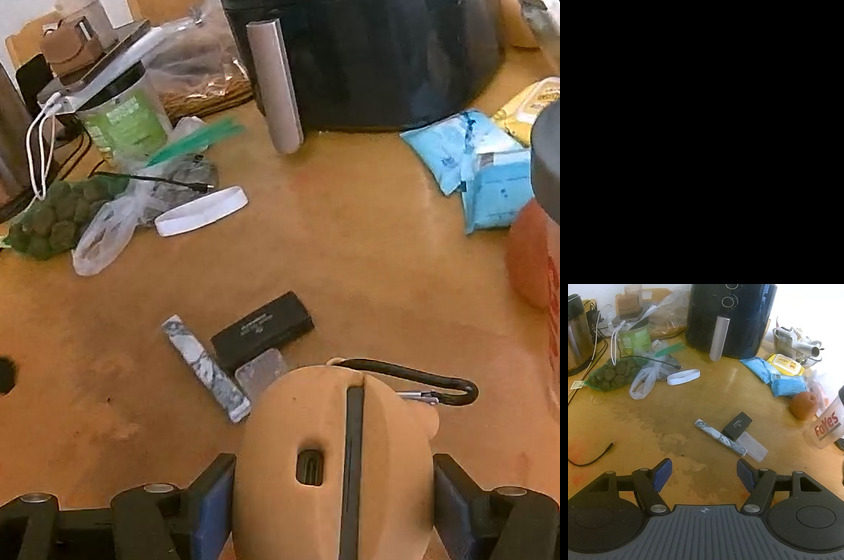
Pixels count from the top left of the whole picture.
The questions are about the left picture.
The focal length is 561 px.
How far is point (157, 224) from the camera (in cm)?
51.0
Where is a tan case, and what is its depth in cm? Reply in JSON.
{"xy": [334, 494], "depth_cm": 10.8}
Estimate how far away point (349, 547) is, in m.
0.106
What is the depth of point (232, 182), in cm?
54.8
